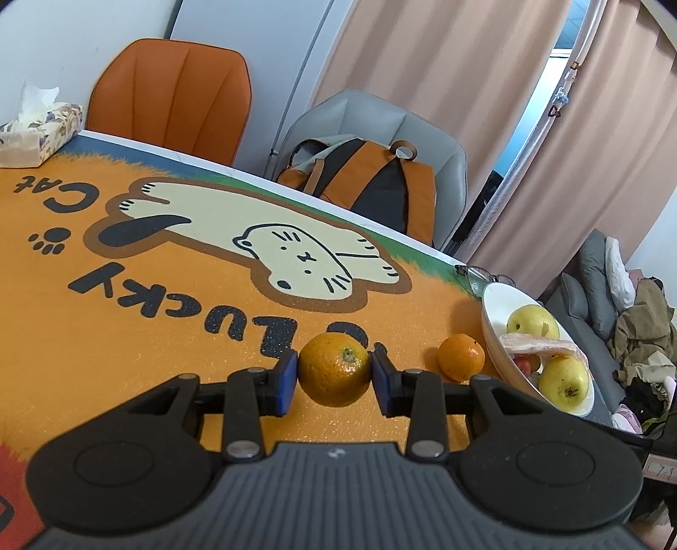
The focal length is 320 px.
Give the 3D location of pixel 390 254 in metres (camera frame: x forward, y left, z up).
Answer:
(0.395, -0.070, 0.036)

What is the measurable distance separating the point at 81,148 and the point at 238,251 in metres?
0.317

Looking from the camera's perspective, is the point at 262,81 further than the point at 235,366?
Yes

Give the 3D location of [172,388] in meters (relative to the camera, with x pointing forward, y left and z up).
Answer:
(0.086, 0.052, -0.034)

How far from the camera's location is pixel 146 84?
632 millimetres

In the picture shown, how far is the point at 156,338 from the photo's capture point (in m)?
0.180

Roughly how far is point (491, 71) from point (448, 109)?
0.301 m

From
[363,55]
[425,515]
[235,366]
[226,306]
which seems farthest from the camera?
[363,55]

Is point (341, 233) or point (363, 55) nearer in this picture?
point (341, 233)

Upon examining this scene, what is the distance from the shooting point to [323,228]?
37.5cm

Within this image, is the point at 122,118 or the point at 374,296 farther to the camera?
the point at 122,118

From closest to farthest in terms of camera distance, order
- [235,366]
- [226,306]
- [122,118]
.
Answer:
1. [235,366]
2. [226,306]
3. [122,118]

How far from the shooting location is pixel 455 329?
32.4cm

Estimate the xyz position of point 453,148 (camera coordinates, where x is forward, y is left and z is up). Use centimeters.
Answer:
(71.9, -30.4, 34.4)

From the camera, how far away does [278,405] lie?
0.099 metres

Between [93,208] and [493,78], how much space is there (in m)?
1.556

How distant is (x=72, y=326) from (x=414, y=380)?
207 mm

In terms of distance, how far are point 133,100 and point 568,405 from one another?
109.1cm

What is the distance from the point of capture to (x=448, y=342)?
261mm

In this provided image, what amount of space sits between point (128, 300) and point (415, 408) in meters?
0.204

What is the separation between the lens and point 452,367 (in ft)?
0.817

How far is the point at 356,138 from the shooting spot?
70.6 centimetres

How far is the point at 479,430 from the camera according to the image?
7.5cm
